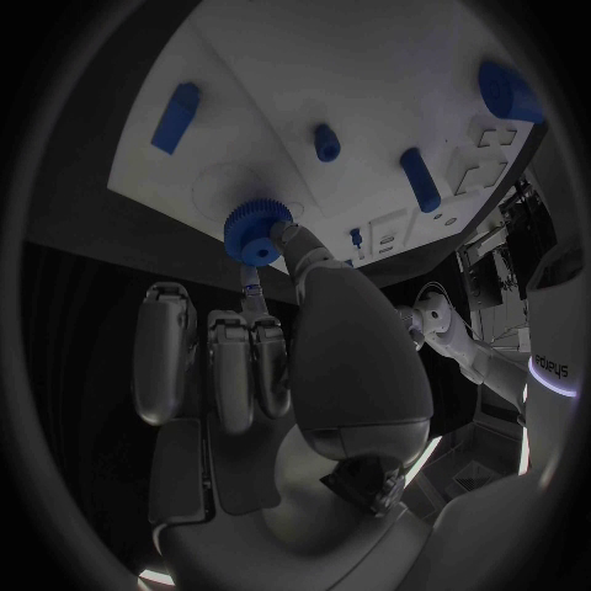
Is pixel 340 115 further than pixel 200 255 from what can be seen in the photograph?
No

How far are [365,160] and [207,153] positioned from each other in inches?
4.16

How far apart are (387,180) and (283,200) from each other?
3.60 inches

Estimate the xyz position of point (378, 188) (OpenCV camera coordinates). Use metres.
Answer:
(0.076, -0.074, 0.120)

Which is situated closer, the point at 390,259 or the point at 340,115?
the point at 340,115

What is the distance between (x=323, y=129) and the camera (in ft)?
0.227

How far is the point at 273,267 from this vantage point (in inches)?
10.98

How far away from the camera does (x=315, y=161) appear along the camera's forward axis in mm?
94

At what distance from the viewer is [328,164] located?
0.096 meters

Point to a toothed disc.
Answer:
[256,229]

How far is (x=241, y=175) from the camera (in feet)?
0.352

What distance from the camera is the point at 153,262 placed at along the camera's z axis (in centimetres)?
18.0

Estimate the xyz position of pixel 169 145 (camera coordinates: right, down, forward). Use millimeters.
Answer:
(-54, -54, 50)

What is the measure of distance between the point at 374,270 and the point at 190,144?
17.62 inches

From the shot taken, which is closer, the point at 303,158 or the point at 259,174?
the point at 303,158

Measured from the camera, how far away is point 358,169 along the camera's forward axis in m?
0.101

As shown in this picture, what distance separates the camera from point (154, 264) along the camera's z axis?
183 mm

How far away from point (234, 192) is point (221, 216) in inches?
1.15

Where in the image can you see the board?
[369,63]
